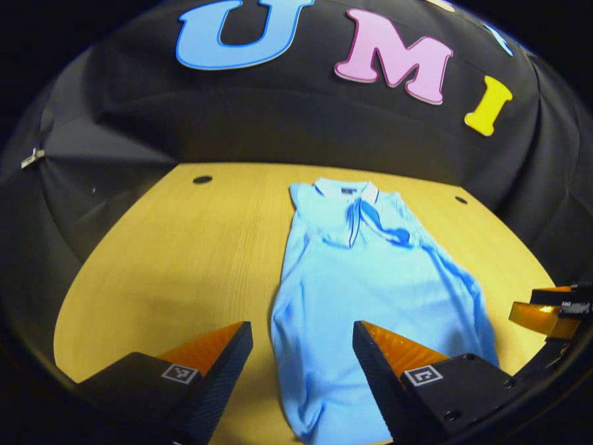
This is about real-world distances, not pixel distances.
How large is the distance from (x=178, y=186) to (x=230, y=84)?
311 mm

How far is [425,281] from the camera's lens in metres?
0.269

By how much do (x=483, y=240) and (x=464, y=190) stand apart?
16.54 inches

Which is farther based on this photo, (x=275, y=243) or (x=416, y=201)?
(x=416, y=201)

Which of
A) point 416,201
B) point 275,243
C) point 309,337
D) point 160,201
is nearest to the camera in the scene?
point 309,337

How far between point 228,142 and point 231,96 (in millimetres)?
158

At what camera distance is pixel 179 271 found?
260 millimetres

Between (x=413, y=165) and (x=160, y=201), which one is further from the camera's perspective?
(x=413, y=165)

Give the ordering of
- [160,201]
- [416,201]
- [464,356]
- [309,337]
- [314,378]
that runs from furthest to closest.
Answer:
[416,201] → [160,201] → [309,337] → [314,378] → [464,356]

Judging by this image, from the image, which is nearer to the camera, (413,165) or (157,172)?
(157,172)

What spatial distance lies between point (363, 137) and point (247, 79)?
36.3cm

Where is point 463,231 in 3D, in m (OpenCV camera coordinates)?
(0.401, 0.020, 0.400)

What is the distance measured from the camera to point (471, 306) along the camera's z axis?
0.215 m

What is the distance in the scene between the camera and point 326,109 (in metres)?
0.470

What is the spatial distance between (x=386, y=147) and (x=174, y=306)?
26.14 inches

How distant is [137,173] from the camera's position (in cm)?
50.0

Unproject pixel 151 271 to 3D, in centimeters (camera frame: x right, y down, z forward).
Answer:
(-21.3, 7.6, 25.1)

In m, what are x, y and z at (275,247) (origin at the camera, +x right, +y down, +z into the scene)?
(-0.032, 0.043, 0.319)

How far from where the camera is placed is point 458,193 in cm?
61.7

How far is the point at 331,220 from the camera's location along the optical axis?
1.273 ft

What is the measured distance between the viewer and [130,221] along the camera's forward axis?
337 mm

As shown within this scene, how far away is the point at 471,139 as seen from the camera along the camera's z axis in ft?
1.679

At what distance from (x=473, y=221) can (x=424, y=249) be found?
0.998 ft
